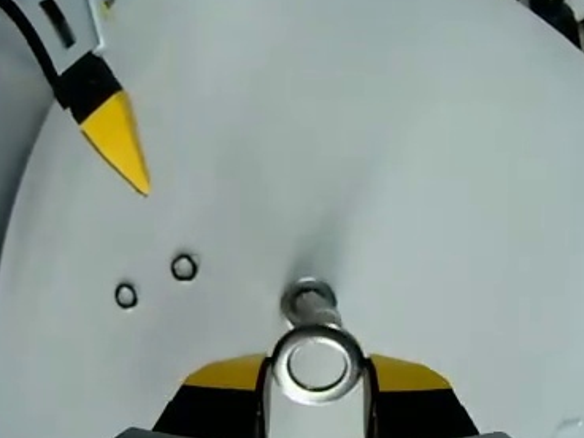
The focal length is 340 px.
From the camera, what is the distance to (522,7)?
25.8 centimetres

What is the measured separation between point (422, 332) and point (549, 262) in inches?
5.58

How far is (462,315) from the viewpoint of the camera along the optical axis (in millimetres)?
224

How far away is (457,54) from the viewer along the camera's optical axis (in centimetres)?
24.2

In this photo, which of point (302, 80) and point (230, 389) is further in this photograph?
point (302, 80)

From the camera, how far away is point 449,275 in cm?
22.5

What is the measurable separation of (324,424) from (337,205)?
0.516ft

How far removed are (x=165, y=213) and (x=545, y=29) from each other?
1.417ft

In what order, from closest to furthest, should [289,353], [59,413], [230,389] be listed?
[230,389] < [289,353] < [59,413]

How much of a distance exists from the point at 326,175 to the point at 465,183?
11.0 centimetres

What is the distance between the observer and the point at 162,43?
22.3 cm

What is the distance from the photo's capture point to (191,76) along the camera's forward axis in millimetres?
223

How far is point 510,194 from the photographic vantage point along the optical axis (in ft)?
0.771

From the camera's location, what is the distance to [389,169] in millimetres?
228

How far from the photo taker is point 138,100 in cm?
21.8

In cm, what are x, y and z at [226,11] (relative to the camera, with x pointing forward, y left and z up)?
(22.9, 5.4, 16.5)

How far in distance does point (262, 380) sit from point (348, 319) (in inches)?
5.43

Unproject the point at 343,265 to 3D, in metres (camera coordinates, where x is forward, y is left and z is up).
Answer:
(0.220, -0.034, -0.031)

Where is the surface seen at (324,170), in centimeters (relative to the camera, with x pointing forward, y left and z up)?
(22.4, -2.2, 3.2)

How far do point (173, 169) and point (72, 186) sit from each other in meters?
0.083

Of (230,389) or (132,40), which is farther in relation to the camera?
(132,40)

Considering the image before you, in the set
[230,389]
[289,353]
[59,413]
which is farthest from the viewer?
[59,413]
